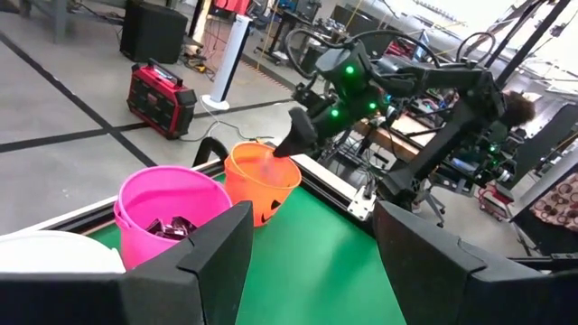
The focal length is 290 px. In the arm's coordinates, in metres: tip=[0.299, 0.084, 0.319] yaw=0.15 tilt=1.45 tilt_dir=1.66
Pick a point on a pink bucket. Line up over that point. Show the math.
Pink bucket: pixel (167, 217)
Spot straight below the gripper: below the picture
Offset right in the picture: about -0.100 m
Offset up in the picture: about 0.284 m
Picture right, in the arm's axes = (cos(yaw), sin(yaw)) = (cos(0.15), sin(0.15)) = (0.989, 0.149)
Picture up, in the arm's axes = (-sin(yaw), cos(yaw)) = (-0.149, 0.989)
Move = offset right * picture right + offset up * picture up = -0.100 * (0.989, 0.149) + 0.284 * (-0.149, 0.989) = (-0.141, 0.266) m
Target = tip + move = (0.299, 0.084) + (-0.141, 0.266) = (0.158, 0.350) m
Distance to move = sqrt((-0.141)^2 + 0.266^2) = 0.301 m
Already lined up (within 0.02 m)? 0.301 >= 0.02, so no
